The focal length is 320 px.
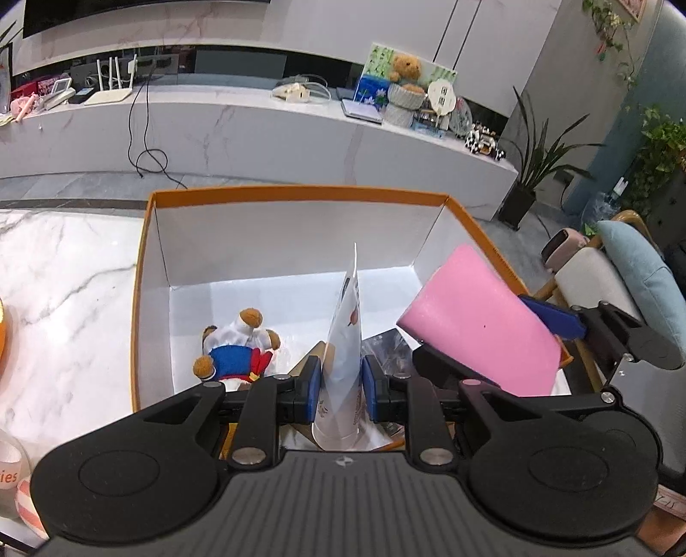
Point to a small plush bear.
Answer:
(238, 347)

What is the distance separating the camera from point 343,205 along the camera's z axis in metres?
0.25

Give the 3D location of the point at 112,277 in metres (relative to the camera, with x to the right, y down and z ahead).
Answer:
(-0.215, -0.013, 0.243)

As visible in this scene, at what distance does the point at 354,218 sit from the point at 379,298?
0.273 feet

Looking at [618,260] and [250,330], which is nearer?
[250,330]

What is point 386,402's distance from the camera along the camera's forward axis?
0.10 m

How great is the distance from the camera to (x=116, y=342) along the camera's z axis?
0.21m

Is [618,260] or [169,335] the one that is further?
[618,260]

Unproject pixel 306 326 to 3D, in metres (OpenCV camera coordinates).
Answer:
(-0.030, 0.029, 0.268)

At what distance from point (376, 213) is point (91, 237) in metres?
0.30

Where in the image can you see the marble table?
(64,279)

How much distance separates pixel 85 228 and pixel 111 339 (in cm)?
15.9

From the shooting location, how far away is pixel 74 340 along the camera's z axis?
19.5 cm

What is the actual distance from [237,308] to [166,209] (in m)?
0.10

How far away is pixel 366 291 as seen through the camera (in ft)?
1.01

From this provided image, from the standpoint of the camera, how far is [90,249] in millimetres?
254

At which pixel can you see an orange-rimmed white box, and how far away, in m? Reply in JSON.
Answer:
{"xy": [300, 193], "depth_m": 0.229}

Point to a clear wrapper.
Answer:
[390, 347]

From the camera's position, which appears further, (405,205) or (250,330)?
(405,205)

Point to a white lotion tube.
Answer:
(345, 339)

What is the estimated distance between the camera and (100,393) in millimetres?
180

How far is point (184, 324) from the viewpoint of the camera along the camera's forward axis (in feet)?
0.77
